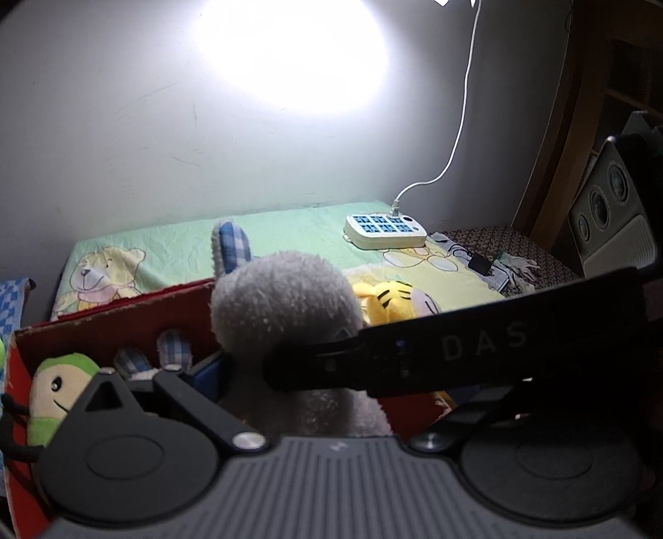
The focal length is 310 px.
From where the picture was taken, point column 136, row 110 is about 398 mm away.
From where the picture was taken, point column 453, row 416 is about 71 mm away.
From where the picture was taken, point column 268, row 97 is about 523 mm away.
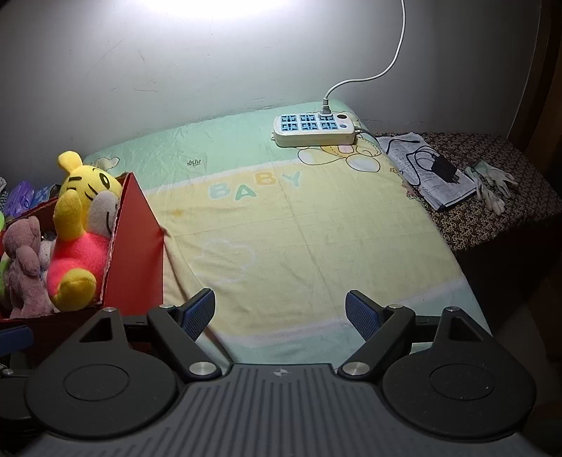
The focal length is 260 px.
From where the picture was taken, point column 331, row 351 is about 269 mm away.
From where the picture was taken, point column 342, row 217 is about 397 mm away.
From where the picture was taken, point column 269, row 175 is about 468 mm away.
